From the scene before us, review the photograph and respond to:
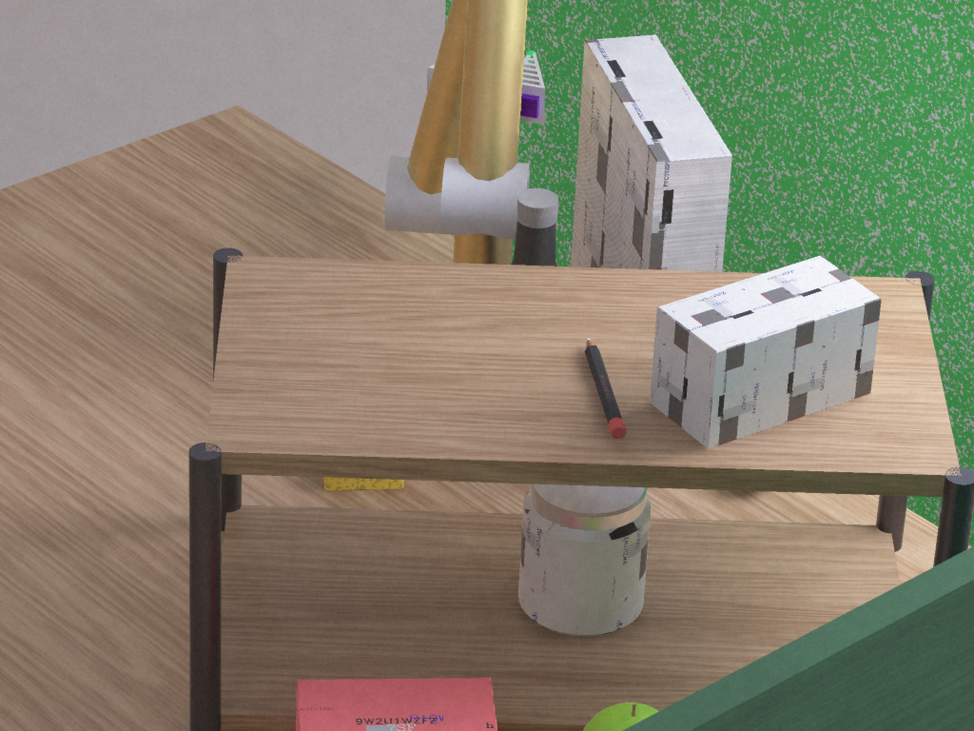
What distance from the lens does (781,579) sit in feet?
8.52

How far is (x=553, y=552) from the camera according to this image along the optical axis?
2488 mm

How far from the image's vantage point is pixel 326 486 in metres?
2.70

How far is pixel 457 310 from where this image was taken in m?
2.48

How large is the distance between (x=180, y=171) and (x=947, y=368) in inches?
27.04

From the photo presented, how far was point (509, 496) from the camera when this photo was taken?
2704 mm

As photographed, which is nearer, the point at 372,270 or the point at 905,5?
the point at 372,270

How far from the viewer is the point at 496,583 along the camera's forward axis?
2.58 m

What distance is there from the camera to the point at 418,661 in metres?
2.49

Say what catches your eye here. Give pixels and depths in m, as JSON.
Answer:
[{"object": "pencil", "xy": [605, 390], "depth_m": 2.385}, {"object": "box", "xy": [764, 351], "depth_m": 2.332}]

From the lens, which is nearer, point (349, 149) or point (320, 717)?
point (320, 717)

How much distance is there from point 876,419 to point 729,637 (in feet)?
0.76

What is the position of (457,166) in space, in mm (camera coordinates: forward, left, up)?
(2702, 23, 151)

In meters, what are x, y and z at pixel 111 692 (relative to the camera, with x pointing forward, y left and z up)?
(2.477, 0.260, -0.227)

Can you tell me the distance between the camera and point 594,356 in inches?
95.32

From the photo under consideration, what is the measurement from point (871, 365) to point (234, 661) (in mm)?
488

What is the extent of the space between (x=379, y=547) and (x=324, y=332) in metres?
0.22

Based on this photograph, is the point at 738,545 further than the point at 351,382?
Yes
